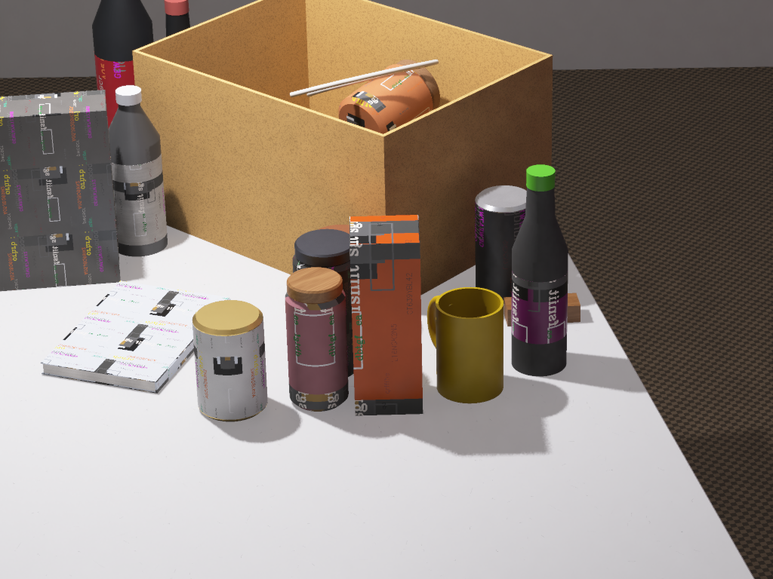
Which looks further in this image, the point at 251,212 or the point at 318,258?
the point at 251,212

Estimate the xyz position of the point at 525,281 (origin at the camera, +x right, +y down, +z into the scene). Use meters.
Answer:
(0.147, -0.008, 2.514)

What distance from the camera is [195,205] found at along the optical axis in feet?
9.381

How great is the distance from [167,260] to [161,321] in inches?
7.08

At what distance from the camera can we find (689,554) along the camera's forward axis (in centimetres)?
225.6

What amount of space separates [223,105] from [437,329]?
43.5 centimetres

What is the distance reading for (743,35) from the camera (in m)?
5.494

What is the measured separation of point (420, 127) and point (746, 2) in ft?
9.728

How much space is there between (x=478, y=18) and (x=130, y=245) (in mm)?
2764

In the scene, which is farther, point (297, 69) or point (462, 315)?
point (297, 69)

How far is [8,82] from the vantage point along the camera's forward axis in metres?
5.546

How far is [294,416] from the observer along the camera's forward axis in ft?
8.199

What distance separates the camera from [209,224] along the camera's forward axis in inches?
112.37

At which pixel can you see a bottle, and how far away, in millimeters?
(540,282), 2509 millimeters

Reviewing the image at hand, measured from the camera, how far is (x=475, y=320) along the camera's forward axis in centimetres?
246.8

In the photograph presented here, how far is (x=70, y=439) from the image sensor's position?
2467 mm

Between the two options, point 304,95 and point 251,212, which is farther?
point 304,95

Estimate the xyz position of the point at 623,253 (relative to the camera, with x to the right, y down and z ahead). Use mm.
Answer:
(469, -71, 4698)
